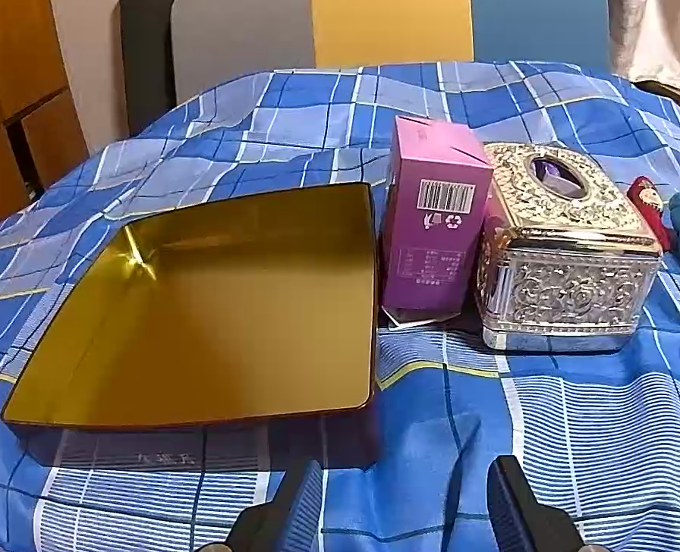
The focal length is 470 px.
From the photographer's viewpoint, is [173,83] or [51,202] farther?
[173,83]

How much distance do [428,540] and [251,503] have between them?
0.104 metres

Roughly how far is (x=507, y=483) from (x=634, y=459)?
0.194 m

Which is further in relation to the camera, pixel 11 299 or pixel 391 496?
pixel 11 299

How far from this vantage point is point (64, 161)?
4.305ft

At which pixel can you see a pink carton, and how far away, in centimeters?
[433,222], 29.5 centimeters

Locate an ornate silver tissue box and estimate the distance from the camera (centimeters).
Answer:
[566, 260], 26.0 centimeters

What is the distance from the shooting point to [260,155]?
725 mm

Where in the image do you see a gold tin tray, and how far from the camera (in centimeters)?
(202, 305), 40.8 centimeters

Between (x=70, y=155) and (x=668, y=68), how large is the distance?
188.5cm

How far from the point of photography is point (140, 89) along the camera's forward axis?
1.187m

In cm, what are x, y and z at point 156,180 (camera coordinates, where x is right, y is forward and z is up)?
(-28.9, 68.7, 15.6)

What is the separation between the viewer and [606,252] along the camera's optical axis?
256mm

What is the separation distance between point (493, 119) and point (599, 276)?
0.598 meters

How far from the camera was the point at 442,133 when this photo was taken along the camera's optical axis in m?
0.318

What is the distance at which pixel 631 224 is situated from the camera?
26.2cm

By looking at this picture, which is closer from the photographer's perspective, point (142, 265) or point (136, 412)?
point (136, 412)

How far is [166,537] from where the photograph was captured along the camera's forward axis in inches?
9.27

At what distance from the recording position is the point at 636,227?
261 millimetres

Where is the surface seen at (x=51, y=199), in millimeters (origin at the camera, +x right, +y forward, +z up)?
(-579, 801, 170)
